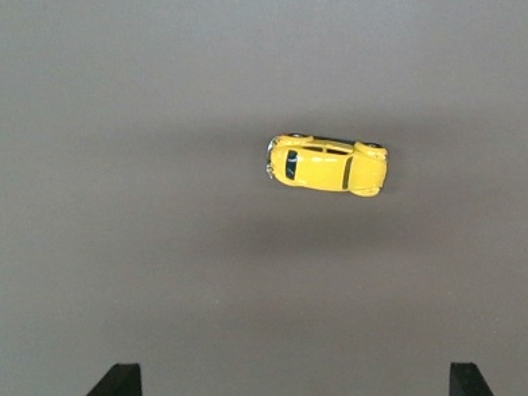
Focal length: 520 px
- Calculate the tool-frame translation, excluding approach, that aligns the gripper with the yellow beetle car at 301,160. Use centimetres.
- Left: 1.5 cm, up: 5.0 cm.
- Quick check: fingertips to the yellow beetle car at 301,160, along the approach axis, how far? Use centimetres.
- 29.5 cm.
